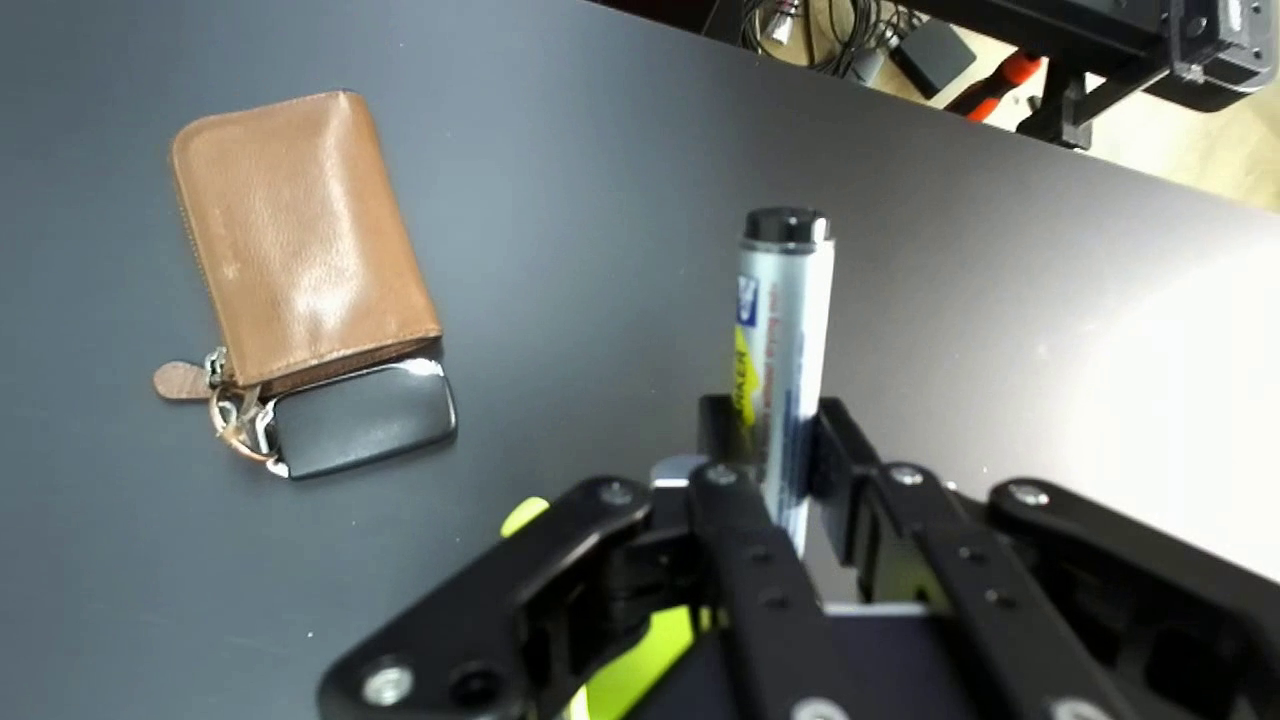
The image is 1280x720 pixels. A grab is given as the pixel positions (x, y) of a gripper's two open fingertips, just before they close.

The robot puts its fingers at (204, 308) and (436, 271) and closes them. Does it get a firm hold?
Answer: Yes

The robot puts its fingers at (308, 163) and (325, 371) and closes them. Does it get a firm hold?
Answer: No

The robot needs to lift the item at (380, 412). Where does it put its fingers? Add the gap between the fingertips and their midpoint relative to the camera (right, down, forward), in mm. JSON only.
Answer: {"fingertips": [[205, 314], [435, 264]], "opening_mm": 90, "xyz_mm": [-131, -31, 301]}

